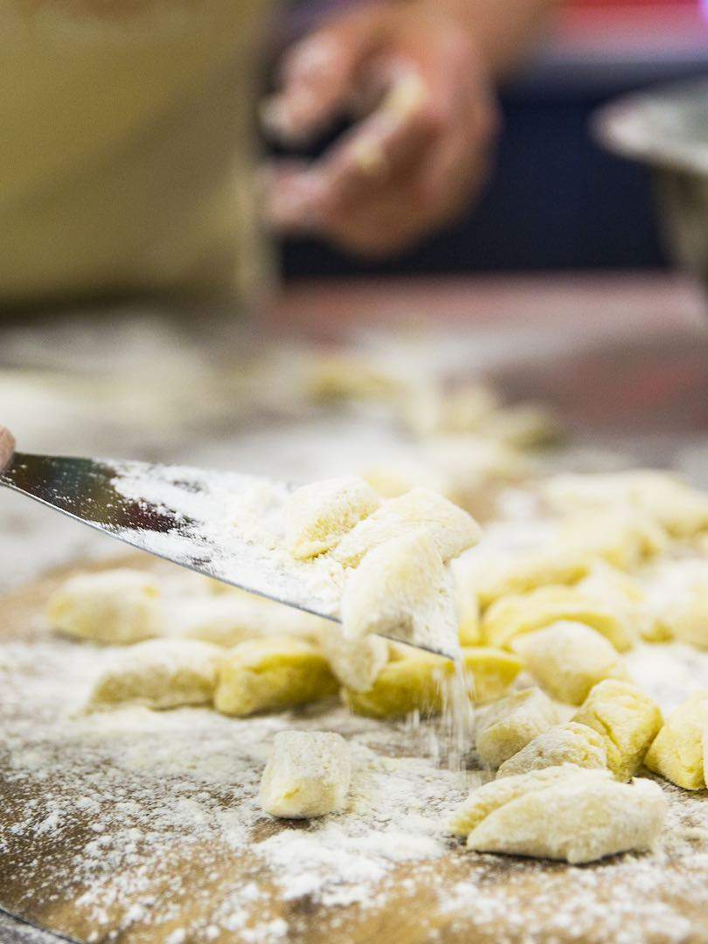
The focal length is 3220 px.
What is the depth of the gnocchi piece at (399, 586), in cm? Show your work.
Opposite edges: (426, 531), (427, 651)
Actual size ≈ 2.6 cm
Size in the image = √((427 - 426)² + (651 - 531)²) = 120 px
Distance = focal length · actual size / size in the image = 3220 · 2.6 / 120 = 69.8 cm
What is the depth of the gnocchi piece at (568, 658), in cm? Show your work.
Opposite edges: (534, 632), (580, 704)
Actual size ≈ 2.0 cm
Size in the image = √((580 - 534)² + (704 - 632)²) = 85 px
Distance = focal length · actual size / size in the image = 3220 · 2.0 / 85 = 75.8 cm
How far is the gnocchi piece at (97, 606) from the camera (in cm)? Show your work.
Opposite edges: (46, 606), (161, 606)
Actual size ≈ 2.8 cm
Size in the image = 161 - 46 = 115 px
Distance = focal length · actual size / size in the image = 3220 · 2.8 / 115 = 78.4 cm
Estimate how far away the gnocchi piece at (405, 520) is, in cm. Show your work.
Opposite edges: (332, 550), (479, 539)
Actual size ≈ 3.3 cm
Size in the image = √((479 - 332)² + (550 - 539)²) = 147 px
Distance = focal length · actual size / size in the image = 3220 · 3.3 / 147 = 72.3 cm
